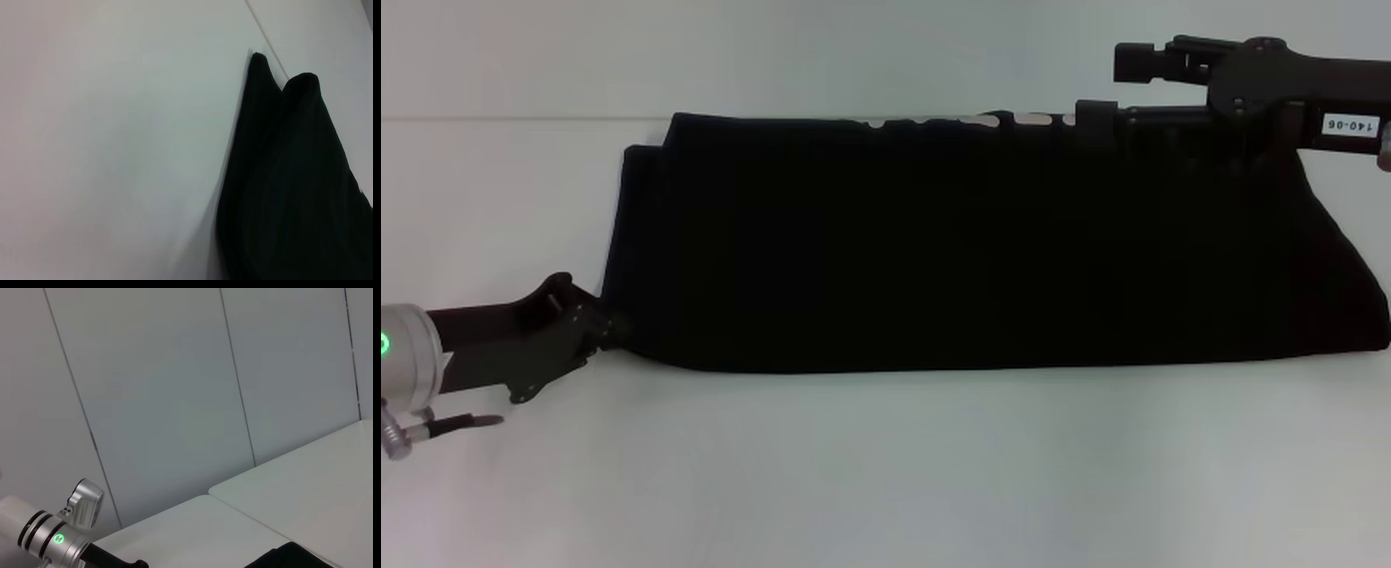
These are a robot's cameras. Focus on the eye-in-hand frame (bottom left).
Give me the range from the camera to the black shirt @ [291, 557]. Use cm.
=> 55.0 centimeters
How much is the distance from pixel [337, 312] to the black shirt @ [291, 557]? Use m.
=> 0.688 meters
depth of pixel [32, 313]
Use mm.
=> 704 millimeters
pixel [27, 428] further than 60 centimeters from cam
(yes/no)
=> yes
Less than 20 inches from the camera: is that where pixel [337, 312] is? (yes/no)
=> no
